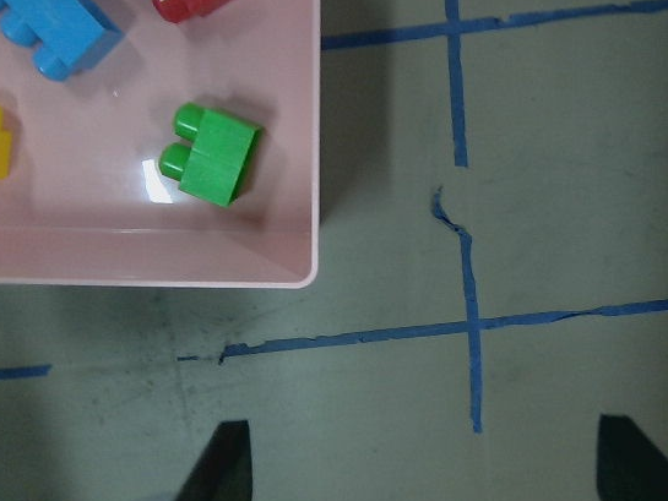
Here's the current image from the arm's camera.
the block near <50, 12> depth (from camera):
38.0 centimetres.
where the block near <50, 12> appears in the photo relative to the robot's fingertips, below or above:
Above.
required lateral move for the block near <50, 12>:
Left.
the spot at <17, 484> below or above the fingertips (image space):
Below.
